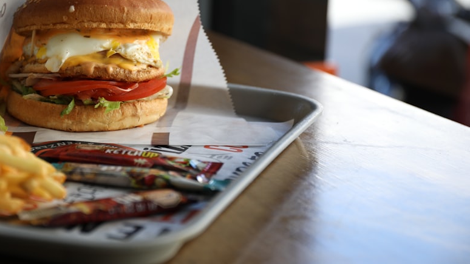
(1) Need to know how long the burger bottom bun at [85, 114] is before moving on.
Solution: Approximately 9.3 centimetres.
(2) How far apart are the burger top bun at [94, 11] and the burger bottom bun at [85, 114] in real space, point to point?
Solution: Looks like 6.2 centimetres.
